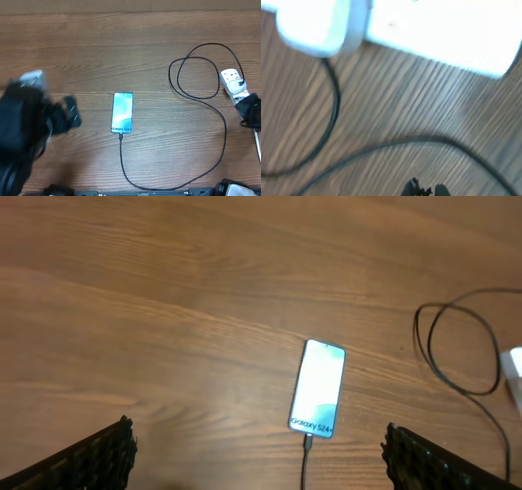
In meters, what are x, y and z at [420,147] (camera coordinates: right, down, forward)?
(0.025, 0.041, 0.218)

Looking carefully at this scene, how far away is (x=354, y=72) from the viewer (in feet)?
0.75

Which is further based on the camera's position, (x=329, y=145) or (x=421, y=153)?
(x=329, y=145)

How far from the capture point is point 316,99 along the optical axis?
0.812 feet

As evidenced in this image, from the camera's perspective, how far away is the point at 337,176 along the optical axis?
256mm

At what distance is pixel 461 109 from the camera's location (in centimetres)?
19.9

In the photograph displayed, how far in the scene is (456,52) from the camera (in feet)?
0.56

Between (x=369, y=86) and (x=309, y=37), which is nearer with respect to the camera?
(x=309, y=37)

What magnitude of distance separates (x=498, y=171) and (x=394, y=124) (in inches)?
3.59

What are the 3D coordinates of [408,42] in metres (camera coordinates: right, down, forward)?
(0.012, -0.038, 0.182)

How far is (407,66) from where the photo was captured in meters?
0.21

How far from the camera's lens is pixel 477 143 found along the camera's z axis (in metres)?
0.20

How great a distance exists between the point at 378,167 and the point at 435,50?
0.388 feet

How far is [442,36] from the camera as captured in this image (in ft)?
0.56

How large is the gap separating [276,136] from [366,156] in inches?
3.73

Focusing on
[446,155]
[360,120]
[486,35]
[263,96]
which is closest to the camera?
[486,35]

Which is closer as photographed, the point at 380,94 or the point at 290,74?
the point at 380,94

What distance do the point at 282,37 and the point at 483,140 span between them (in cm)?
19.3

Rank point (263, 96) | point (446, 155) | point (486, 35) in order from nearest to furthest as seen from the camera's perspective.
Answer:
1. point (486, 35)
2. point (446, 155)
3. point (263, 96)

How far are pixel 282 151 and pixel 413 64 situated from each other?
6.26 inches

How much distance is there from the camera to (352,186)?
0.825 feet

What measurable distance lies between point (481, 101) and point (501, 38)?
0.05 m

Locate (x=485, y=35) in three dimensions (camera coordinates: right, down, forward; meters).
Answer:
(0.059, -0.039, 0.160)
